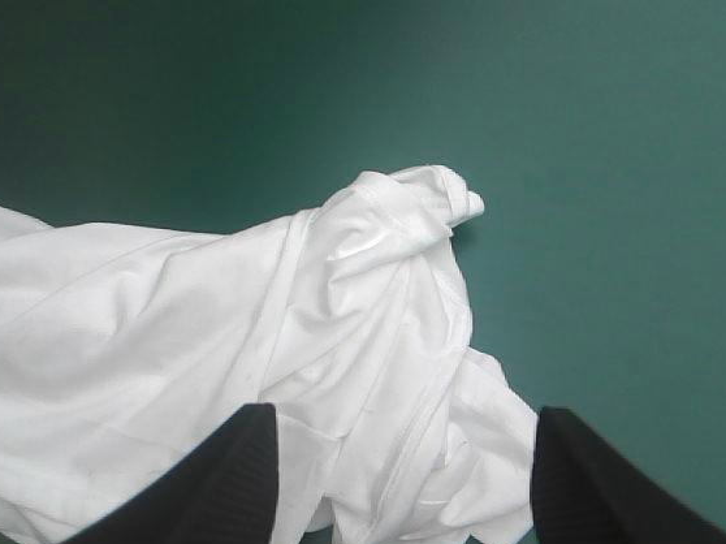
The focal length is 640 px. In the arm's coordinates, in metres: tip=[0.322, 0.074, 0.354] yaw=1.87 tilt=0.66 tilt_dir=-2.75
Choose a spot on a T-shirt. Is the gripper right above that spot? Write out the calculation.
T-shirt: pixel (243, 337)
Going straight down, the gripper lands at: (423, 467)
Error right in the image ≈ -0.107 m
Error up in the image ≈ 0.072 m
Image right, in the arm's axes = (cos(yaw), sin(yaw)) = (cos(1.87), sin(1.87)) = (-0.295, 0.956)
Image up, in the arm's axes = (-sin(yaw), cos(yaw)) = (-0.956, -0.295)
Move = error right * image right + error up * image up = -0.107 * (-0.295, 0.956) + 0.072 * (-0.956, -0.295) = (-0.037, -0.124) m
Target = tip + move = (0.322, 0.074) + (-0.037, -0.124) = (0.285, -0.050) m
Length of the move = sqrt((-0.037)^2 + (-0.124)^2) = 0.129 m
Lined up (within 0.02 m)? 0.129 >= 0.02, so no
